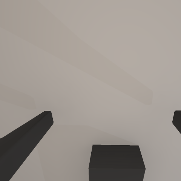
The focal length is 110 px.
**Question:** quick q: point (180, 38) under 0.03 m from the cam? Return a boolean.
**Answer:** False

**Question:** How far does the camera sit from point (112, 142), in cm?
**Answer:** ~11.4 cm.

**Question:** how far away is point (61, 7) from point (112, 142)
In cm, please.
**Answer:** ~12.1 cm.

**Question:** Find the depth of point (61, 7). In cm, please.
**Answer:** ~8.0 cm.

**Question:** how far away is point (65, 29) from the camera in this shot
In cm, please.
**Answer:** ~8.4 cm.

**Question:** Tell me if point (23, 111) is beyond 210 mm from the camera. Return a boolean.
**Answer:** False

